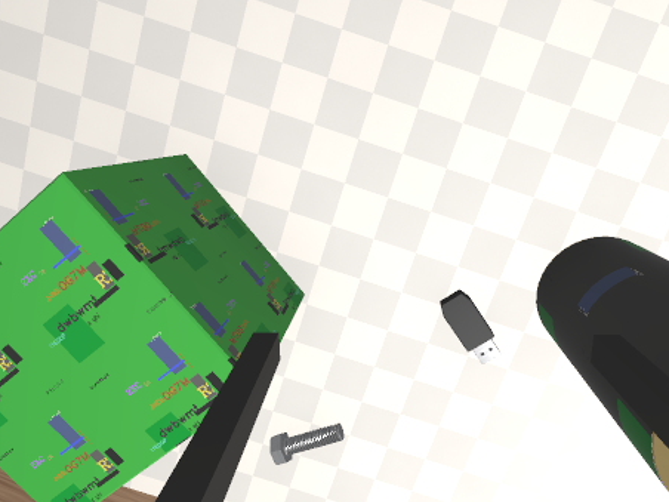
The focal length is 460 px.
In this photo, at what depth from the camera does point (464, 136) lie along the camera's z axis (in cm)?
22.8

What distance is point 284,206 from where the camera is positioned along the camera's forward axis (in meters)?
0.25

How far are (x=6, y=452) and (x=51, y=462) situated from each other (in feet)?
0.06

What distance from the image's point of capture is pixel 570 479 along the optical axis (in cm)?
27.4

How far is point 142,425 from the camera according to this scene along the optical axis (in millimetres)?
180

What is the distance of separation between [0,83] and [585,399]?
365 millimetres

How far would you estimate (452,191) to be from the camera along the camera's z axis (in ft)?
0.78

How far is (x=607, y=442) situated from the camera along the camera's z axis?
0.27 metres

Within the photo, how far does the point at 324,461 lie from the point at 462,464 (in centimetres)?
8.4

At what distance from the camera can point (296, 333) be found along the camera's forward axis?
26.9 centimetres

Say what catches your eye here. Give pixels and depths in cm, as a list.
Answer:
- bolt (302, 442): 27.5 cm
- plug (469, 326): 24.5 cm
- box (95, 328): 17.1 cm

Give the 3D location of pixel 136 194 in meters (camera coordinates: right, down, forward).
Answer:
(-0.077, -0.023, 0.185)

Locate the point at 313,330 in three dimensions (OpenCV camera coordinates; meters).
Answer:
(-0.012, 0.045, 0.268)

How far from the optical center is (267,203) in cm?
25.0
